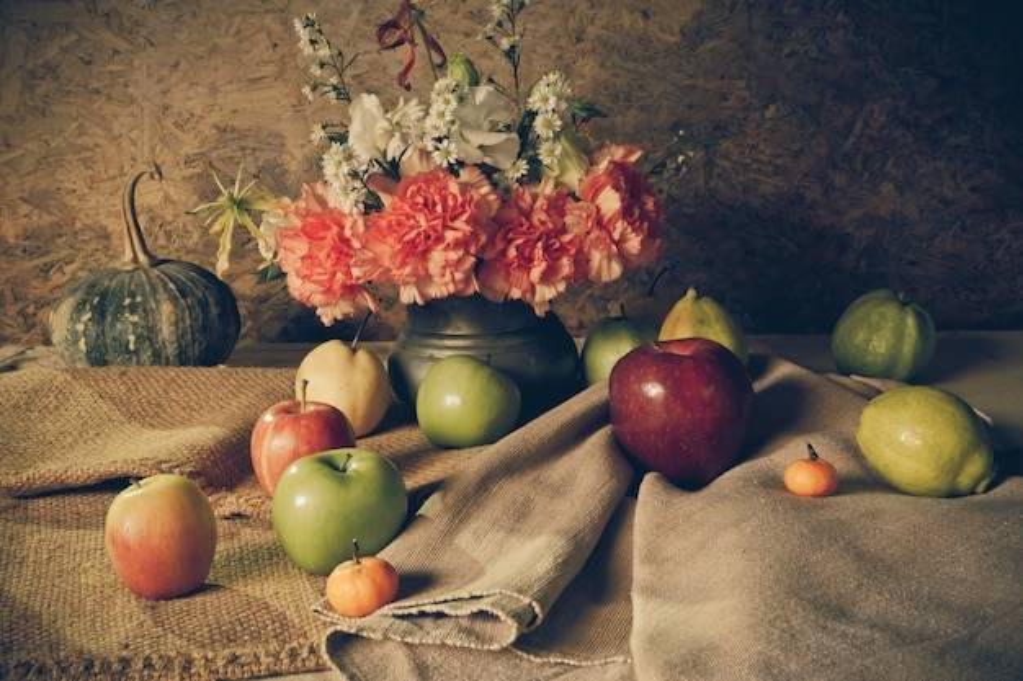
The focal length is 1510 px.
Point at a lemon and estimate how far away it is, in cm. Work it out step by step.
Location: (927, 443)
Endpoints: (860, 413), (996, 472)
Apparent size = √((996 − 860)² + (472 − 413)²) = 148 px
Physical size ≈ 8.6 cm
Depth = focal length × physical size ÷ apparent size = 1510 × 8.6 ÷ 148 = 87.7 cm
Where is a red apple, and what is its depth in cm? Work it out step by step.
Location: (682, 409)
Endpoints: (638, 347), (724, 471)
Apparent size = √((724 − 638)² + (471 − 347)²) = 151 px
Physical size ≈ 9.3 cm
Depth = focal length × physical size ÷ apparent size = 1510 × 9.3 ÷ 151 = 93.0 cm
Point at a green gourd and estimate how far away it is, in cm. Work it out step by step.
Location: (144, 307)
Endpoints: (54, 302), (237, 311)
Apparent size = √((237 − 54)² + (311 − 302)²) = 183 px
Physical size ≈ 14.2 cm
Depth = focal length × physical size ÷ apparent size = 1510 × 14.2 ÷ 183 = 117.2 cm
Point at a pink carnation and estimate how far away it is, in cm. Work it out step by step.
Location: (324, 255)
Endpoints: (306, 185), (342, 317)
Apparent size = √((342 − 306)² + (317 − 185)²) = 137 px
Physical size ≈ 9.1 cm
Depth = focal length × physical size ÷ apparent size = 1510 × 9.1 ÷ 137 = 100.3 cm
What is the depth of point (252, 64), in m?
1.291
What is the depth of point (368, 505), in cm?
84.9
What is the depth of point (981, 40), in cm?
127.8
